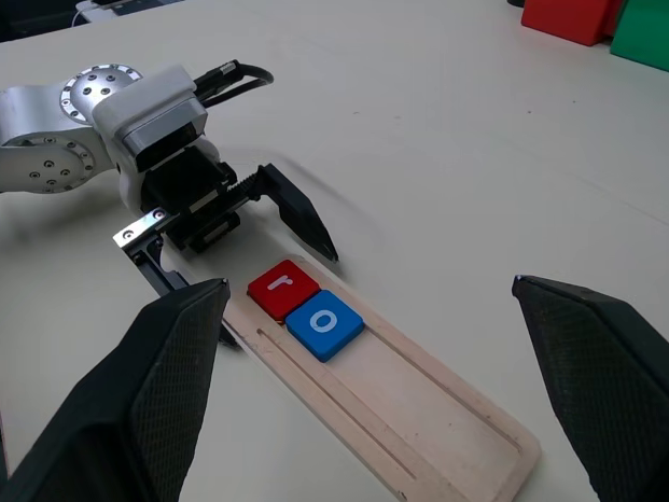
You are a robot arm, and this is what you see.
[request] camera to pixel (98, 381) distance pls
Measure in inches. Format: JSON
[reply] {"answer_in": 2.4}
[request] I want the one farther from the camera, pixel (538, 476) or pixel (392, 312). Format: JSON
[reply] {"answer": "pixel (392, 312)"}
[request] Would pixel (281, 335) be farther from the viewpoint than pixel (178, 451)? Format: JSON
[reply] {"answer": true}
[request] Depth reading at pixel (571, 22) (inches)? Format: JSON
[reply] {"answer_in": 19.6}
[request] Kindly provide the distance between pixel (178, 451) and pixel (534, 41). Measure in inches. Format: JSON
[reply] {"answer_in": 23.6}
